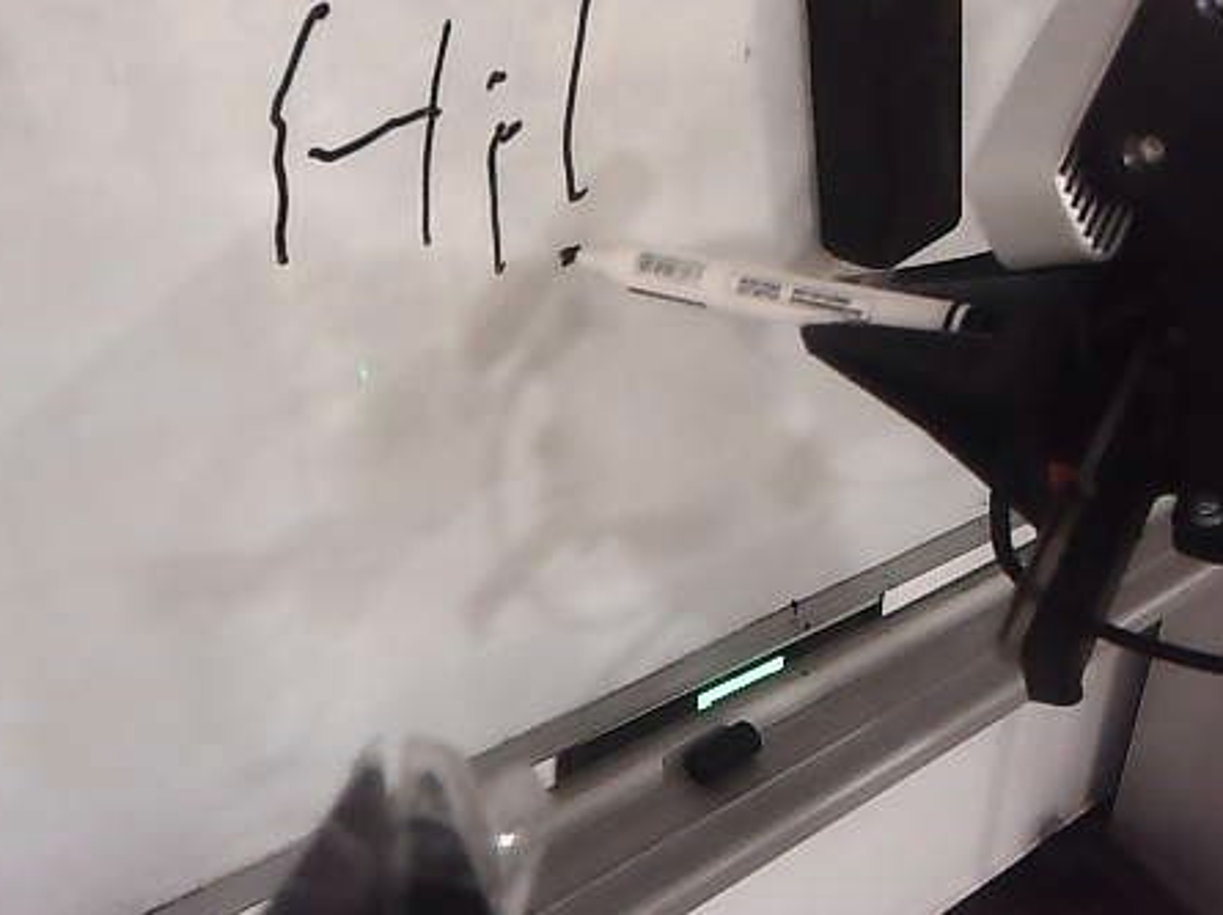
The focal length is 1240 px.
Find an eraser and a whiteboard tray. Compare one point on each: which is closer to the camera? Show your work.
Eraser: pixel (886, 86), depth ≈ 42.7 cm
Whiteboard tray: pixel (817, 704), depth ≈ 56.4 cm
Compare the depths: 42.7 < 56.4
Closer to the camera: eraser
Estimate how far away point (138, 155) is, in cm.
31.0
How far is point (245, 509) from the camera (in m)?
0.370
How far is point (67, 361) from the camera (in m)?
0.320
